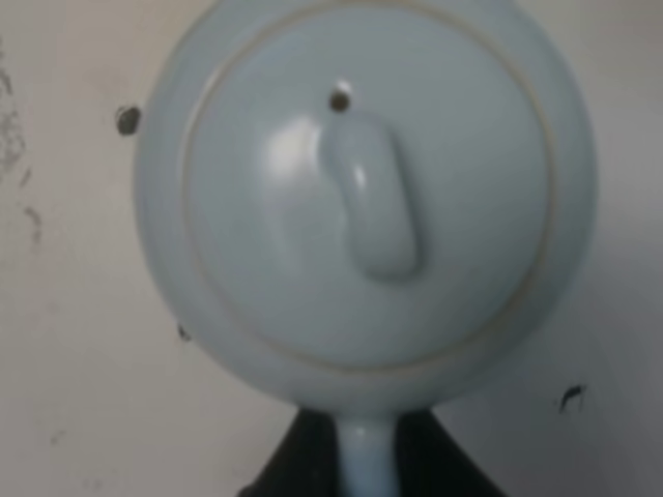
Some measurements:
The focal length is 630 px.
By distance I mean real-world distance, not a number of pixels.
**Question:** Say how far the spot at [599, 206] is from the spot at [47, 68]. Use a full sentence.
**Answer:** A string stretched from the spot at [599, 206] to the spot at [47, 68] would measure 21.9 centimeters.

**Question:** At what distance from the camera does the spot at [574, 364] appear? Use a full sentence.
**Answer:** The spot at [574, 364] appears at a camera distance of 24.3 centimeters.

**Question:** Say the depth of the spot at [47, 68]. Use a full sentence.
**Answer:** The spot at [47, 68] appears at a camera distance of 24.7 centimeters.

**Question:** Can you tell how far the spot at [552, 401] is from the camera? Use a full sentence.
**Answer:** The spot at [552, 401] has a depth from the camera of 24.4 centimeters.

